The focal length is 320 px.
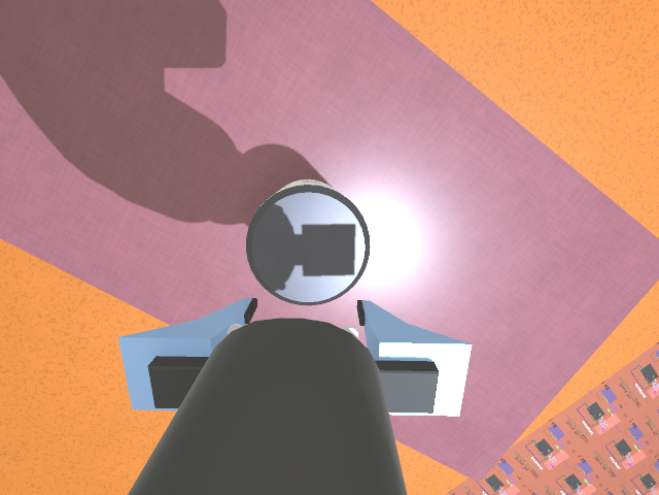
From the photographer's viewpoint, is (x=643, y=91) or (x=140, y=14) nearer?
(x=140, y=14)

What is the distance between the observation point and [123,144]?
26.4 centimetres

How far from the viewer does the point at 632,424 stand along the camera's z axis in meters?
1.167

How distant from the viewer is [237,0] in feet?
0.806

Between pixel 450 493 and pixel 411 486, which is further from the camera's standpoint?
pixel 450 493

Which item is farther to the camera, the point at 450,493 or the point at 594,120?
the point at 450,493

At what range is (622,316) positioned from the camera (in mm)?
340

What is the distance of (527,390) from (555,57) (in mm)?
336

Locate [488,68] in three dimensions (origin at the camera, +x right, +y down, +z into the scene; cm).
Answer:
(13.7, -15.4, 27.2)

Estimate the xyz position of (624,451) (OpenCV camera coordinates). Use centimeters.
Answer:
(111.7, 77.0, 119.5)

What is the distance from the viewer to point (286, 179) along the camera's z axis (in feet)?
0.921

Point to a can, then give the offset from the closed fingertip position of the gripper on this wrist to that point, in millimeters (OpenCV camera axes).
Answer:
(308, 243), offset (-1, -30, 25)

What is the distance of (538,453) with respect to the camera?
116.7cm

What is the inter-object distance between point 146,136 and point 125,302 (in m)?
0.154

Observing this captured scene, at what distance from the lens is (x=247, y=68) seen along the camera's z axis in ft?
0.845

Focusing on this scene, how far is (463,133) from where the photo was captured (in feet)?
0.926

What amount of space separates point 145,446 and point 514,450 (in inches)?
51.49

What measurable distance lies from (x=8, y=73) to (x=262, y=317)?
282 millimetres
